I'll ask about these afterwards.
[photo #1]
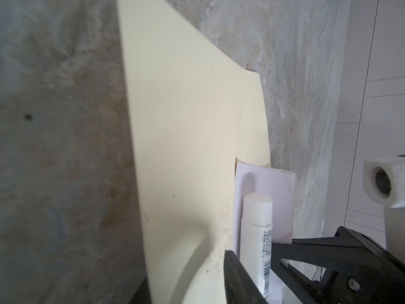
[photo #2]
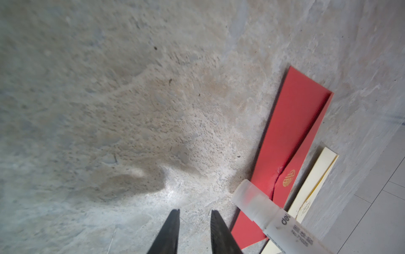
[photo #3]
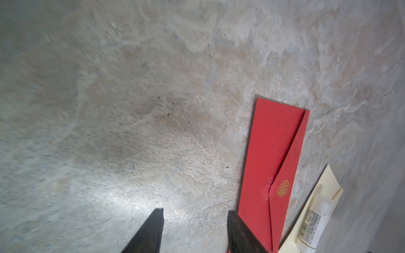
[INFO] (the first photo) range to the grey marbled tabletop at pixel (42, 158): 55 millimeters
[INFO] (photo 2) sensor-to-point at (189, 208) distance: 125 millimeters
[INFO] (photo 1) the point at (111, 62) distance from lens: 67 millimeters
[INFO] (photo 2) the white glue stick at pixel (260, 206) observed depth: 119 millimeters
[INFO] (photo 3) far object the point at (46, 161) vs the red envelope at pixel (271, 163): The red envelope at pixel (271, 163)
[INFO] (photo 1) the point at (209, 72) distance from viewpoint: 103 millimeters
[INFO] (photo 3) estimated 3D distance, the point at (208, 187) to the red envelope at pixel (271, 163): 98 millimeters
